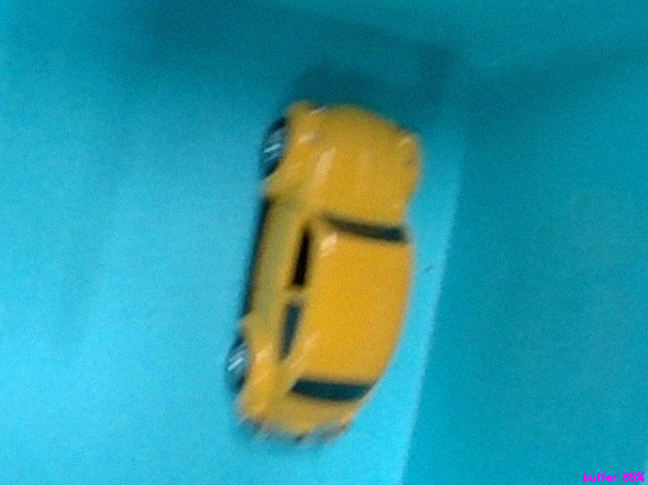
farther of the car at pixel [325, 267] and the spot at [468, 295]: the spot at [468, 295]
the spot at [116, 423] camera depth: 26 cm
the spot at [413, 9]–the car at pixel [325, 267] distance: 8 cm
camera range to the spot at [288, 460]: 29 cm
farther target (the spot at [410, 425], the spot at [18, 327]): the spot at [410, 425]
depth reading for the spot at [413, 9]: 26 cm
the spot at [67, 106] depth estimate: 24 cm
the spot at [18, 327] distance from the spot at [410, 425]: 15 cm
